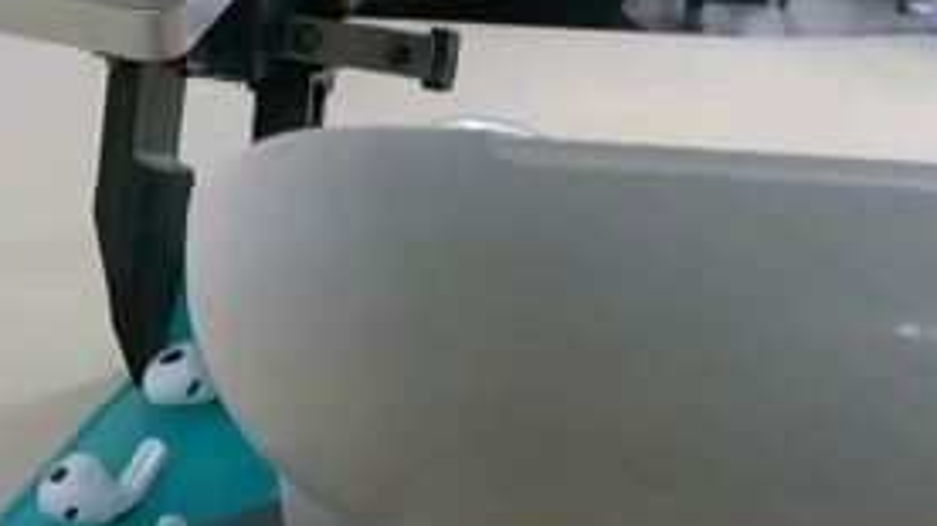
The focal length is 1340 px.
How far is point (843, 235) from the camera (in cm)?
7.0
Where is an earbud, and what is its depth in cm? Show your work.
Location: (79, 493)
Edges: (40, 497), (154, 476)
Size in pixels = √((154 - 40)² + (497 - 476)²) = 116 px
True size ≈ 2.3 cm
Depth = focal length × true size / size in pixels = 1340 × 2.3 / 116 = 26.6 cm
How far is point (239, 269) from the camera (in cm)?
7.3
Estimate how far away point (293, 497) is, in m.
0.085
